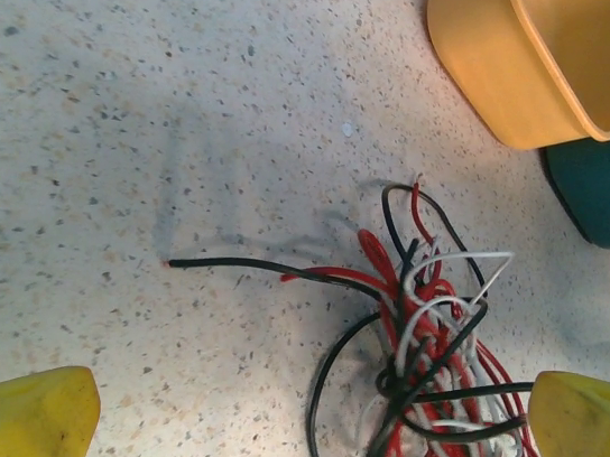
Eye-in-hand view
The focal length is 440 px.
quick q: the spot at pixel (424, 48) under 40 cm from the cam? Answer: yes
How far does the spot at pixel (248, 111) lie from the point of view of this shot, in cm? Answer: 20 cm
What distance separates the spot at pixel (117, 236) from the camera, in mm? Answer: 153 mm
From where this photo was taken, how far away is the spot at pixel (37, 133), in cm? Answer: 14 cm
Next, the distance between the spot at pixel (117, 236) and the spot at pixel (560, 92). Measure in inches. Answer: 10 in
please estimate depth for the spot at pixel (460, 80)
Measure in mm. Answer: 294 mm
